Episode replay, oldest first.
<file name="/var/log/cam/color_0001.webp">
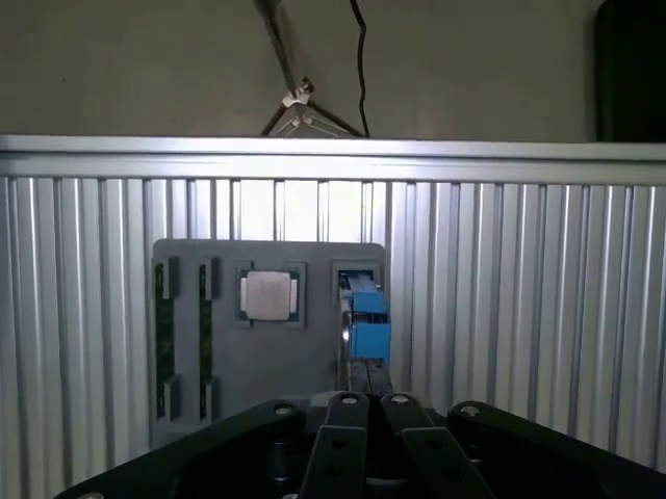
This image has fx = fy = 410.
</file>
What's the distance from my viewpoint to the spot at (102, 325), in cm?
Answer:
It's 37.5cm away.
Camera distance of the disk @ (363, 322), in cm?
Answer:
About 21.8cm.
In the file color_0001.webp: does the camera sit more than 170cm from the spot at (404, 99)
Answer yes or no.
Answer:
No.
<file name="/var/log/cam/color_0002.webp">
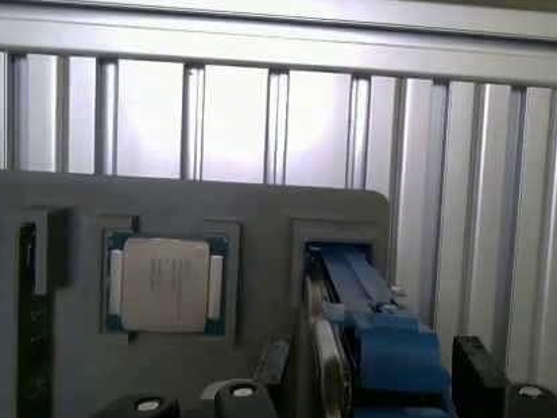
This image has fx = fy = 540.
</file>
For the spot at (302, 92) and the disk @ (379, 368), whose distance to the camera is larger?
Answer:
Looks like the spot at (302, 92).
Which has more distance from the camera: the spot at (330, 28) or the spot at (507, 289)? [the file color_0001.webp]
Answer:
It would be the spot at (330, 28).
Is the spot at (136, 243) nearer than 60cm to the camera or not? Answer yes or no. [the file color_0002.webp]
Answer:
Yes.
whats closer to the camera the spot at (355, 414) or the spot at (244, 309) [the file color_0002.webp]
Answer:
It looks like the spot at (355, 414) is nearer.
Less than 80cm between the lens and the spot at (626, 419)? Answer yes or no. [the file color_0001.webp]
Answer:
Yes.
